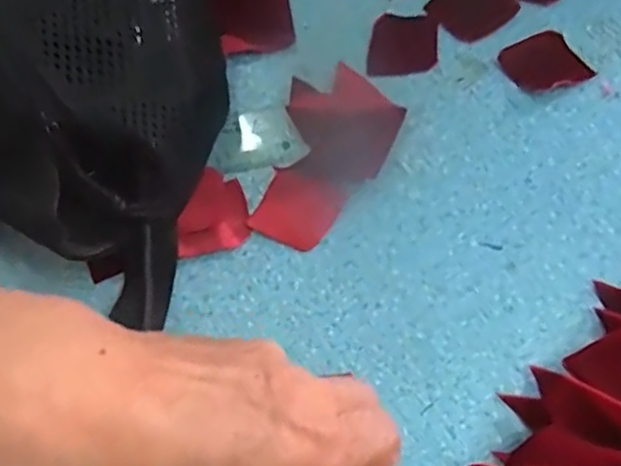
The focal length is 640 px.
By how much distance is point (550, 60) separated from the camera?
31.4 cm

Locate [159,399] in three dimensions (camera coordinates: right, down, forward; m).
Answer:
(-0.043, 0.047, 0.180)

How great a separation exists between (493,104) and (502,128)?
0.044 feet

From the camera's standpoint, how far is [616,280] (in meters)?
0.28

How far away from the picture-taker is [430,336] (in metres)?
0.28

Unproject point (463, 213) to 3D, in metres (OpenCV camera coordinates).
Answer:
(0.070, -0.009, 0.293)

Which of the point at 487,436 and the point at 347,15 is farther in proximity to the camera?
the point at 347,15

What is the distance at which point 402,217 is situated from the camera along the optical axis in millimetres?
292

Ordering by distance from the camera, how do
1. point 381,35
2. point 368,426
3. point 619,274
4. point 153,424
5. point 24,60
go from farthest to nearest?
point 381,35
point 619,274
point 24,60
point 368,426
point 153,424

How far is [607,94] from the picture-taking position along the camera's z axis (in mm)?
309

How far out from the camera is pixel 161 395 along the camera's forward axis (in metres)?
0.18

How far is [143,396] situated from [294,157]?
6.09 inches

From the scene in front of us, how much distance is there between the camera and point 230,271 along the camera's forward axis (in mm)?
285

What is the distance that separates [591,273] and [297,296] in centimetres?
12.9

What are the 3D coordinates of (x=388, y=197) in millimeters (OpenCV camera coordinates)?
(36, -16, 295)

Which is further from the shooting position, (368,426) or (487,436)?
(487,436)

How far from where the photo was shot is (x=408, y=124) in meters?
0.31

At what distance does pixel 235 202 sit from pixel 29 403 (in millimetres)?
145

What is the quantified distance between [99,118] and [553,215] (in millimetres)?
200

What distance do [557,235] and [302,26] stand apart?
0.16m

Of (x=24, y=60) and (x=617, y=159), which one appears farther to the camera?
(x=617, y=159)

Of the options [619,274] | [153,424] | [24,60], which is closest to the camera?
[153,424]

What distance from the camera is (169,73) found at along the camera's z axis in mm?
263
